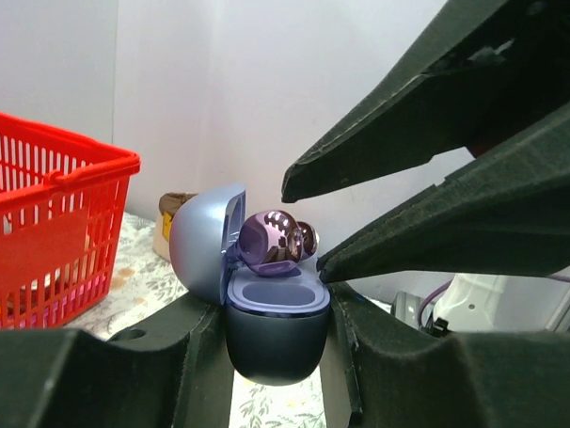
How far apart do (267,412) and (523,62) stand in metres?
0.464

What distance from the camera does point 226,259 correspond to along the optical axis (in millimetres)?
96

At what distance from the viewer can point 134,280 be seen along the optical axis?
0.652 metres

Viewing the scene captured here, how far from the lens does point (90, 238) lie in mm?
498

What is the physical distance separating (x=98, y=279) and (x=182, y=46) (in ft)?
1.661

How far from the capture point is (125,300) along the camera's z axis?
597mm

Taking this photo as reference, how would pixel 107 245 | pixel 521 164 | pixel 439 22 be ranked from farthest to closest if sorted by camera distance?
pixel 107 245 > pixel 439 22 > pixel 521 164

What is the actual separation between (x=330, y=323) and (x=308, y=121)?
67.6 centimetres

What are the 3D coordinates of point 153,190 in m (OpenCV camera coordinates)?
(-0.323, -0.058, 0.906)

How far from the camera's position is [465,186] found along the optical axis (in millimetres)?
86

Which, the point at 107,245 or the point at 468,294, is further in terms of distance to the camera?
the point at 107,245

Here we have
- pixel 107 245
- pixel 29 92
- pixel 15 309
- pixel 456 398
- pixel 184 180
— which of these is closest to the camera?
pixel 456 398

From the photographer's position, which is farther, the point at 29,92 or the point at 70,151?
the point at 29,92

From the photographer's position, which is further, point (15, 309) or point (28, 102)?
point (28, 102)

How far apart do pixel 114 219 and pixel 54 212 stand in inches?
4.61

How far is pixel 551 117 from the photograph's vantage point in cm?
8.0

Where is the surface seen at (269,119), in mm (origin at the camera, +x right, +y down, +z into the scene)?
(-32, -193, 762)

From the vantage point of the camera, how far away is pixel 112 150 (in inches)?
20.96

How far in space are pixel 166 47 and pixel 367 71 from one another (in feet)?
1.397

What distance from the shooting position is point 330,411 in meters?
0.102

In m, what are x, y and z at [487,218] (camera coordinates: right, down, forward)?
(0.051, 0.001, 0.092)

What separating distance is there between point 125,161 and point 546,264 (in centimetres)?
49.0

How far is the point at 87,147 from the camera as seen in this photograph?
54.4 cm
